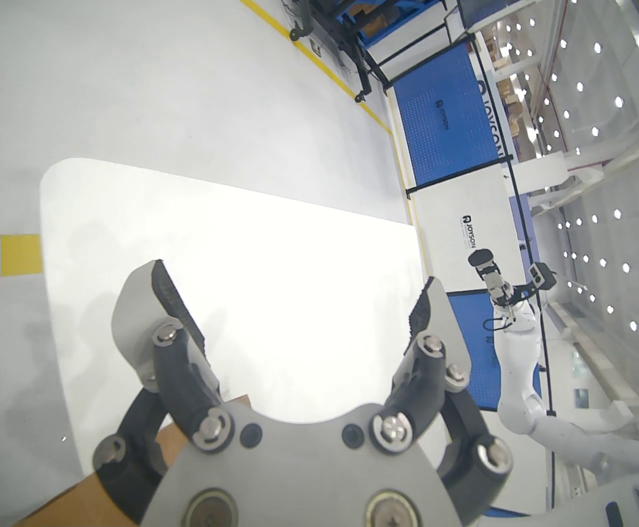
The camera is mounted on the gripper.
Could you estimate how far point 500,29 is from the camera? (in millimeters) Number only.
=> 2821
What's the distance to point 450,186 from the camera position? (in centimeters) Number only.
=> 292.3
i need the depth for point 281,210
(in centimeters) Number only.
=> 33.7
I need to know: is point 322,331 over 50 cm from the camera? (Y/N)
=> N
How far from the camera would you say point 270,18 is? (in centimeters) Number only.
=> 146.8
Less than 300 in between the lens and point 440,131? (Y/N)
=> Y
